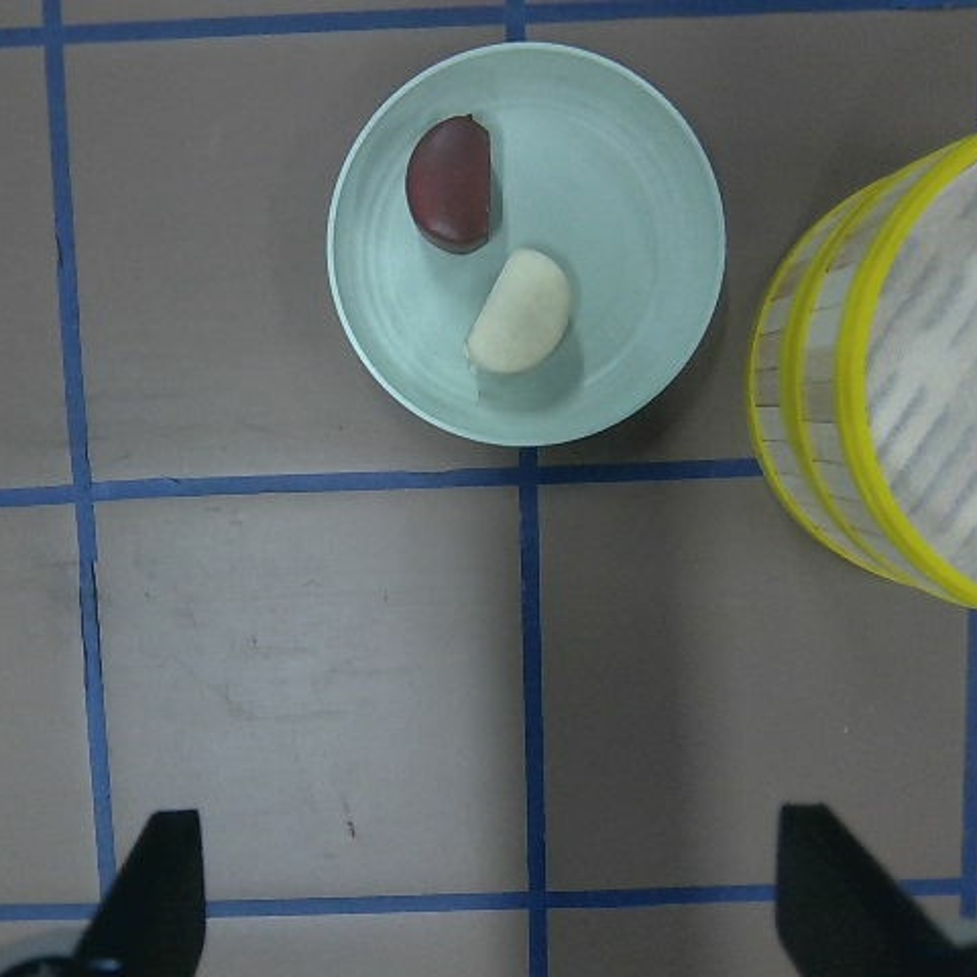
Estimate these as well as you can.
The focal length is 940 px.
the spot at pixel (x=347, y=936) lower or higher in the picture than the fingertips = lower
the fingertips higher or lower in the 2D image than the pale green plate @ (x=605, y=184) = lower
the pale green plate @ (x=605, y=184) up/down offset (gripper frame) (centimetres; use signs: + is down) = -18.1
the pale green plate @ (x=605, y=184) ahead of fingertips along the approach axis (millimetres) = 347
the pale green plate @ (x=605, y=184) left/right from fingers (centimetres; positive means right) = 8.8
